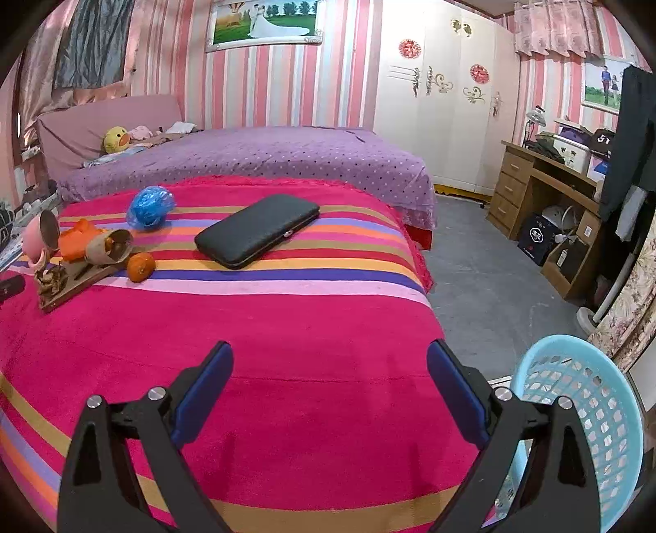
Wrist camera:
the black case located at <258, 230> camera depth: 27.3 centimetres
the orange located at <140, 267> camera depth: 20.7 centimetres
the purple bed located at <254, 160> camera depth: 89.8 centimetres
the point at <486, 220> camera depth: 190.6 centimetres
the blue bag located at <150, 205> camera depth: 26.2 centimetres
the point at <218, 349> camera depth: 9.9 centimetres
